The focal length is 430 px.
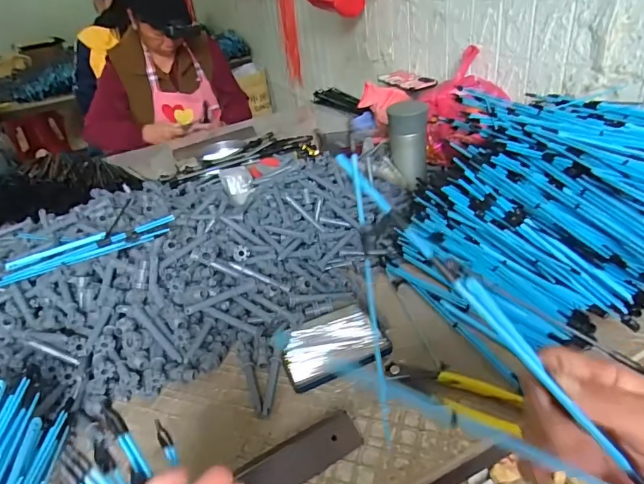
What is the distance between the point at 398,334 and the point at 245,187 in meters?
0.46

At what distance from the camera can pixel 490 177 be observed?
58.6cm

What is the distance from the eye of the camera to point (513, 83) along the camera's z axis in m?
0.83

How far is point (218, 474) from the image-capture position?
10.44 inches

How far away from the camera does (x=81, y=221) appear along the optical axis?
706 millimetres

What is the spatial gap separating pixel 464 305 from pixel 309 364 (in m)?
0.21

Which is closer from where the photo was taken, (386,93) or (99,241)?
(99,241)

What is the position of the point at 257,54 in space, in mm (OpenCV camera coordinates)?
(-343, -1003, 2302)

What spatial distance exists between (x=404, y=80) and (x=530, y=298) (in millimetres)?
732

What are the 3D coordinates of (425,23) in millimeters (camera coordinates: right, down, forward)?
(239, -504, 995)

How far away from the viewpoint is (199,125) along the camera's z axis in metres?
1.43

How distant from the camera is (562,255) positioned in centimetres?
50.3

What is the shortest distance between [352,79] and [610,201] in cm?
108.3

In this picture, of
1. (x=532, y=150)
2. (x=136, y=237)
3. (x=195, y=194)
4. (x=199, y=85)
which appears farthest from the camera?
(x=199, y=85)

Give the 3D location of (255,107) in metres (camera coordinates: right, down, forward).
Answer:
(-0.345, -0.701, 2.243)

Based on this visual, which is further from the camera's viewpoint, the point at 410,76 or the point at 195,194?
the point at 410,76

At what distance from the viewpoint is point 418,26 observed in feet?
3.36

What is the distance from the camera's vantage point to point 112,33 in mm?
1680

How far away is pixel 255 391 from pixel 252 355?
49 mm

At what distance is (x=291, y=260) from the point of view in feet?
2.14

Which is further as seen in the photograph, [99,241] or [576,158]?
[99,241]

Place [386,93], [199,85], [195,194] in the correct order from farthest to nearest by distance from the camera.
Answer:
1. [199,85]
2. [386,93]
3. [195,194]

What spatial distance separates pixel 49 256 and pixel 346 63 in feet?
3.61
